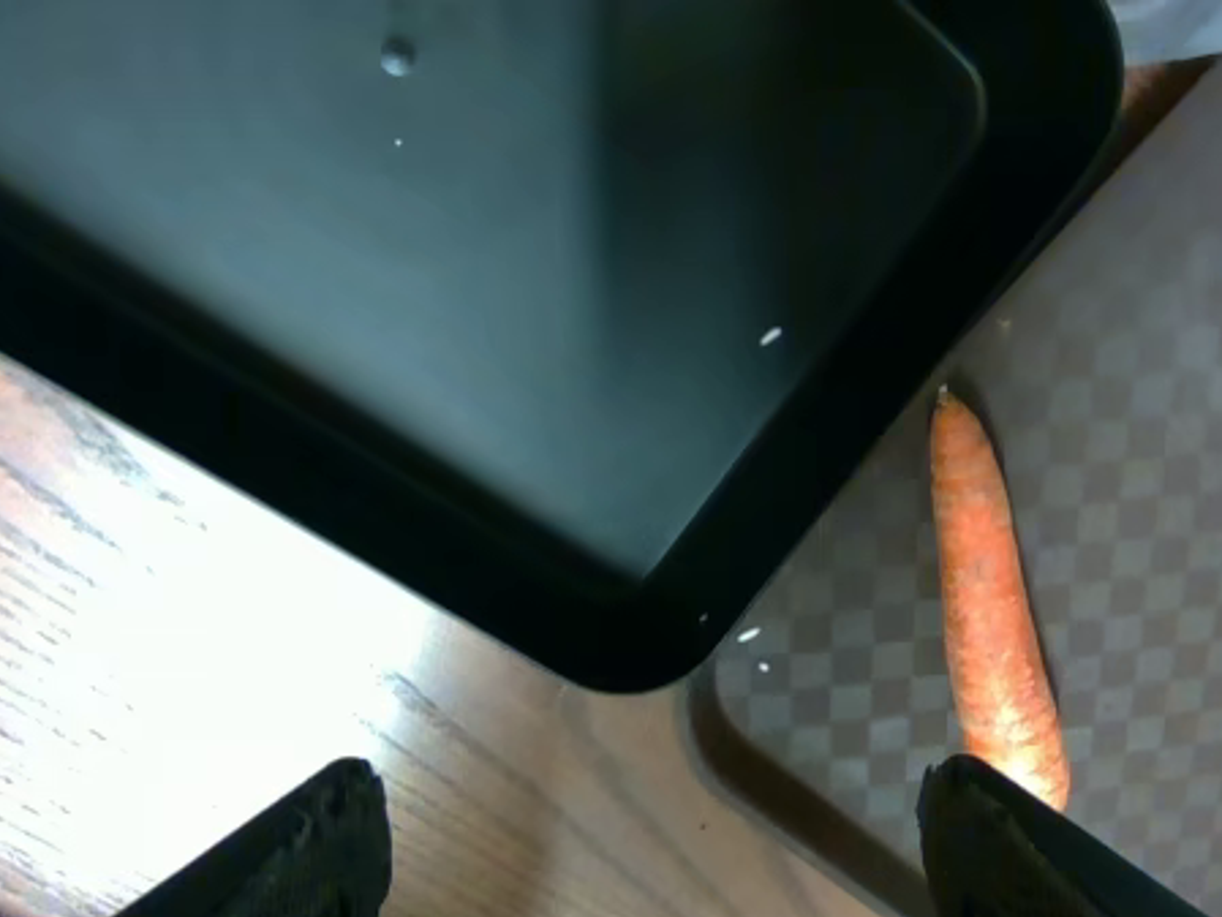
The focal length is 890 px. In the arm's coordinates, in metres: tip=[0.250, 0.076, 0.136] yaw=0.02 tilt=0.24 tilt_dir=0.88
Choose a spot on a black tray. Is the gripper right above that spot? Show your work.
Black tray: at (415, 273)
Where the gripper would land: (559, 469)
Error right in the picture: about -0.035 m
Error up in the picture: about 0.050 m
Picture right, in the arm's axes = (cos(yaw), sin(yaw)) = (cos(0.02), sin(0.02)) = (1.000, 0.020)
Picture up, in the arm's axes = (-sin(yaw), cos(yaw)) = (-0.020, 1.000)
Move = error right * picture right + error up * picture up = -0.035 * (1.000, 0.020) + 0.050 * (-0.020, 1.000) = (-0.036, 0.049) m
Goal = tip + move = (0.250, 0.076) + (-0.036, 0.049) = (0.214, 0.125) m
Length of the move = sqrt((-0.036)^2 + 0.049^2) = 0.061 m
Lined up (within 0.02 m)? 0.061 >= 0.02, so no
